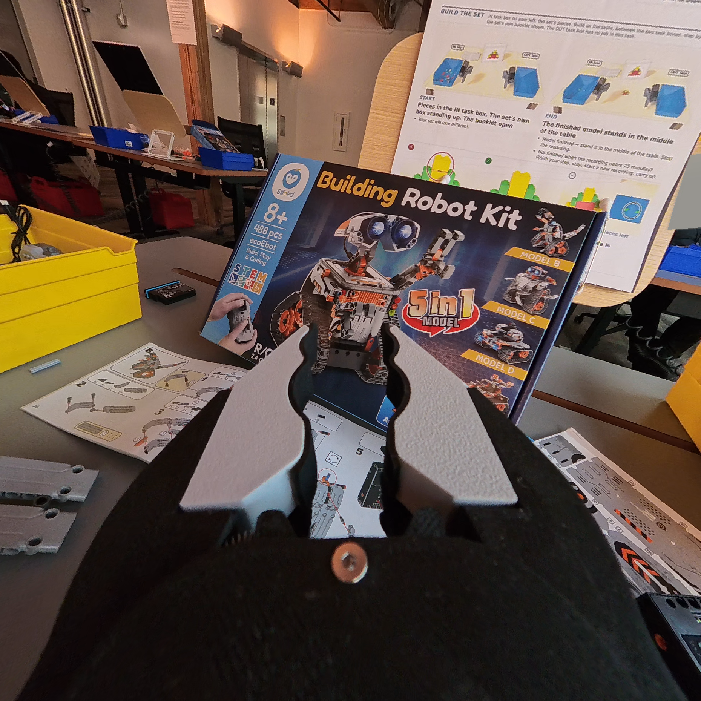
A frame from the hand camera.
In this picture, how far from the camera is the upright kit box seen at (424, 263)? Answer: I'd estimate 26 cm.
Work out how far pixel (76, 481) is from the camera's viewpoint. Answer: Close to 21 cm.
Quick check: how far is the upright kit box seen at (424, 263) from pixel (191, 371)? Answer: 26 cm or so.
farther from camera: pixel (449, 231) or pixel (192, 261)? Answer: I'd go with pixel (192, 261).
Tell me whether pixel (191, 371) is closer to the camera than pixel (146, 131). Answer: yes
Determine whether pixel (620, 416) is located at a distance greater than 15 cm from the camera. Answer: yes
